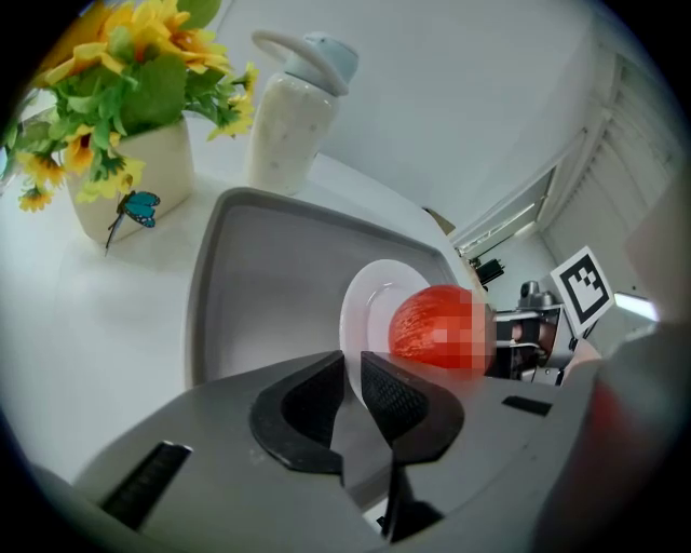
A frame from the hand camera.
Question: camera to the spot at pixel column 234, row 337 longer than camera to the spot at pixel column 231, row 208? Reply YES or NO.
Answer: NO

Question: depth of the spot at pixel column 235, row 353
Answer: Approx. 2.9 inches

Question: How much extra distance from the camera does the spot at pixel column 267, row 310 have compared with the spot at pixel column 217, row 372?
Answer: Approx. 1.2 inches

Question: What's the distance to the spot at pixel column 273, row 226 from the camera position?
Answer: Approx. 5.2 inches

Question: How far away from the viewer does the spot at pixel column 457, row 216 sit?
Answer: Approx. 41.1 inches

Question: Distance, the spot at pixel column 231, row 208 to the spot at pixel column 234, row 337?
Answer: Approx. 4.0 inches

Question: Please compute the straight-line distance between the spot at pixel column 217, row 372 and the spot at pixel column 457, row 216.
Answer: Approx. 55.3 inches

